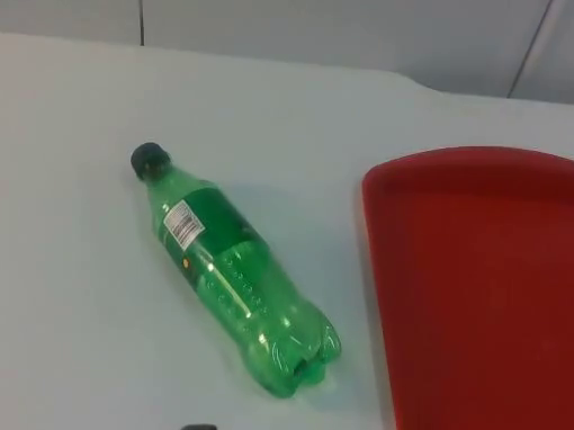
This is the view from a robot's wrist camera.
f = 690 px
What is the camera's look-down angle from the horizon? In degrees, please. around 44 deg
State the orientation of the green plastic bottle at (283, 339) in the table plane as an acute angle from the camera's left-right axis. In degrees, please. around 54 deg
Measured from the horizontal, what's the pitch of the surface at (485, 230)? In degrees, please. around 0 deg
